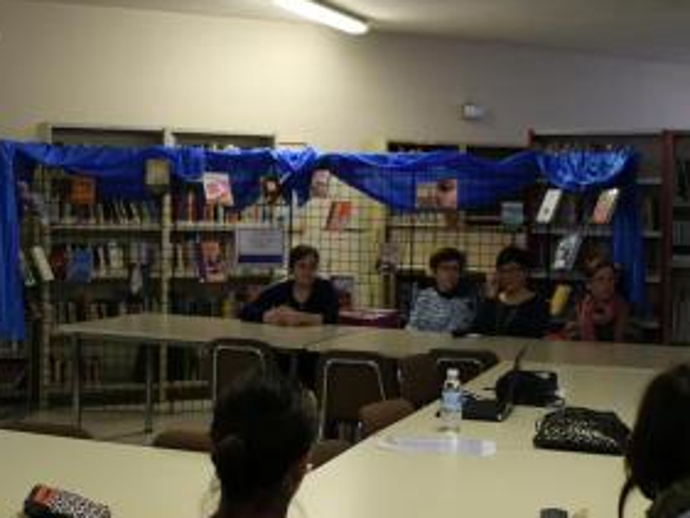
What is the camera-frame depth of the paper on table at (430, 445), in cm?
370.5
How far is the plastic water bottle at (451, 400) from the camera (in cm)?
412.9
